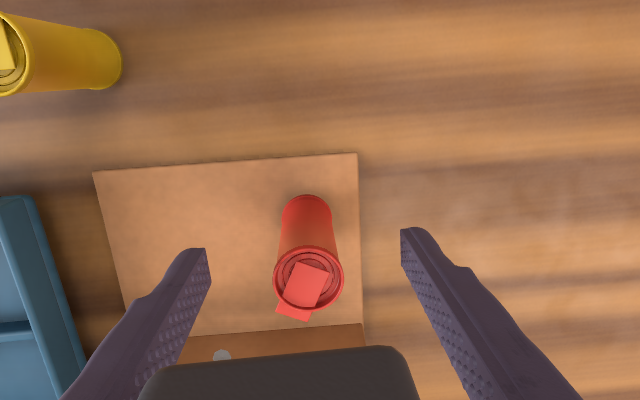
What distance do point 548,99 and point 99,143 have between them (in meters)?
0.234

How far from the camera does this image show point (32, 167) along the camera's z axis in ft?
0.677

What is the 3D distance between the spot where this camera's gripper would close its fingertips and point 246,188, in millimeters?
63

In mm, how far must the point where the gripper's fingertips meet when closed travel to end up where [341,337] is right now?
74

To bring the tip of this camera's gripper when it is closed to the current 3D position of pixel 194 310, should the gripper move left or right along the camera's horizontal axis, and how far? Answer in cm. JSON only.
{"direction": "left", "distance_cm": 3.9}

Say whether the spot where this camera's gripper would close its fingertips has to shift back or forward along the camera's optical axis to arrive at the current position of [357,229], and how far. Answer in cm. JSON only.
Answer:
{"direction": "forward", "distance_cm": 5.4}

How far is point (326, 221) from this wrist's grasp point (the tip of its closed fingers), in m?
0.026

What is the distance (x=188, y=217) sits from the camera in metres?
0.215

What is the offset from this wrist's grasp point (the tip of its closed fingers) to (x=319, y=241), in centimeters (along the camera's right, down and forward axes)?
(0.6, -0.7, -1.0)

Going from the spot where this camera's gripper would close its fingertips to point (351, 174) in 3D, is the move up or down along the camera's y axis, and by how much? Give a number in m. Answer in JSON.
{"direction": "up", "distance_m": 0.037}

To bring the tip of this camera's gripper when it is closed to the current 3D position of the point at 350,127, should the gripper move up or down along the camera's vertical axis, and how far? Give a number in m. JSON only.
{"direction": "up", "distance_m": 0.061}

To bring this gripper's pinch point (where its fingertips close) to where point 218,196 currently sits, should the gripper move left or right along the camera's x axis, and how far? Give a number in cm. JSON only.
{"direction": "left", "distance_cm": 4.8}

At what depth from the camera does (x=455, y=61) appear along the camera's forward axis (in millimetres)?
199

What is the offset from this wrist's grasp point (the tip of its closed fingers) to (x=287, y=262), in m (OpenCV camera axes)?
(-0.006, 0.001, -0.014)

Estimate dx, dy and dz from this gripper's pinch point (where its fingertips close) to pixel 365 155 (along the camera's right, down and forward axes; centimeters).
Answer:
(3.1, -4.7, 4.5)

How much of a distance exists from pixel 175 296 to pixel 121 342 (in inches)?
0.95

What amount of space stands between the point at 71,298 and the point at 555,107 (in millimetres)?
290

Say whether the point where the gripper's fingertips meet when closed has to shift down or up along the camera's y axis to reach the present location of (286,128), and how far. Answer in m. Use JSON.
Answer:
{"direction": "up", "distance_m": 0.061}

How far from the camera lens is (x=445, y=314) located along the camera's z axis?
0.370 feet

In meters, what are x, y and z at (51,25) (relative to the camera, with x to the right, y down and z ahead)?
(-0.100, -0.065, 0.148)
